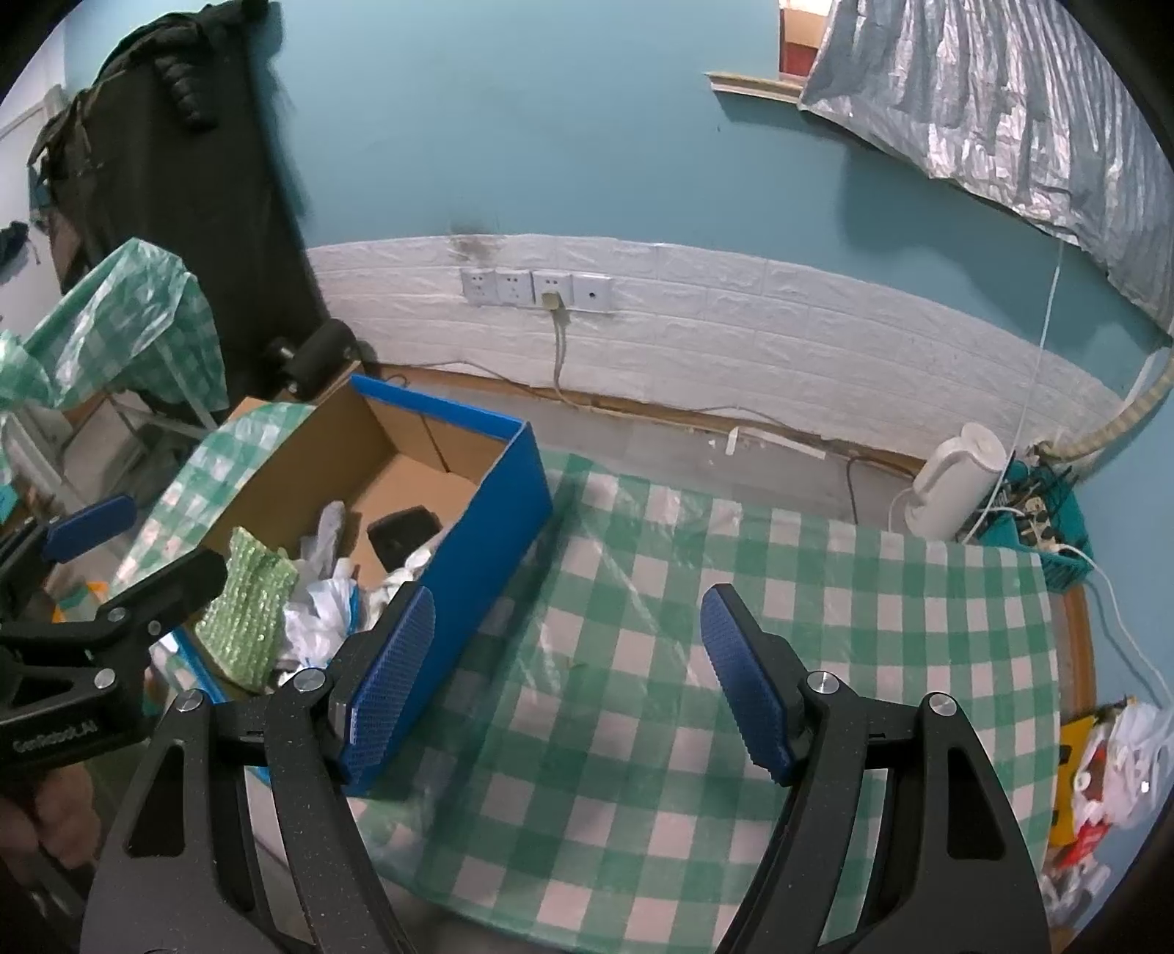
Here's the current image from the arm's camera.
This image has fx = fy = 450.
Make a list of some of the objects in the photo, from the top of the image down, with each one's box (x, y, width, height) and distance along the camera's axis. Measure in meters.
white wall socket: [460, 268, 39, 37]; 0.915 m
white wall socket: [496, 269, 39, 36]; 0.892 m
white wall socket: [532, 270, 41, 38]; 0.852 m
white wall socket: [572, 273, 41, 39]; 0.848 m
black plastic object: [266, 318, 93, 83]; 0.975 m
blue cardboard box: [203, 375, 349, 386]; 0.472 m
black plastic object: [367, 505, 75, 68]; 0.381 m
green bubble wrap package: [196, 527, 102, 165]; 0.255 m
white plastic bag: [278, 560, 79, 121]; 0.257 m

